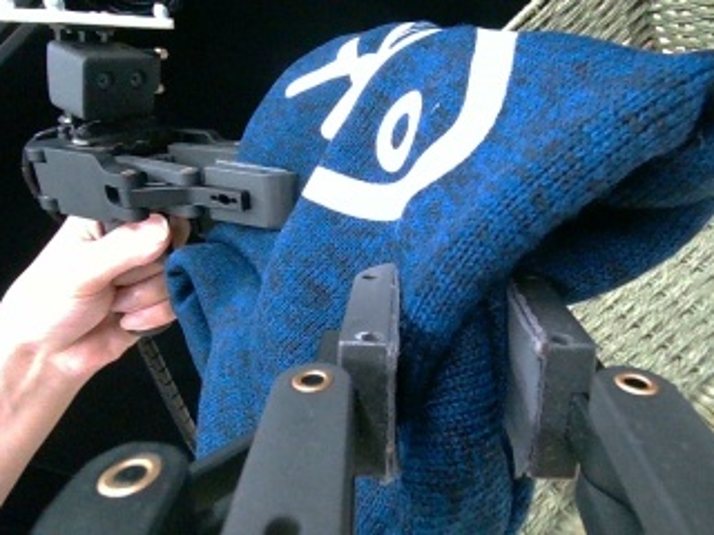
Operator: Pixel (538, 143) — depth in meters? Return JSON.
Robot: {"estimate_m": 0.072}
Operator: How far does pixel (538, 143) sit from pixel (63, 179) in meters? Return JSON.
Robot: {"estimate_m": 0.216}
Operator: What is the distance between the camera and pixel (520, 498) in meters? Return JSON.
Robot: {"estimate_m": 0.092}
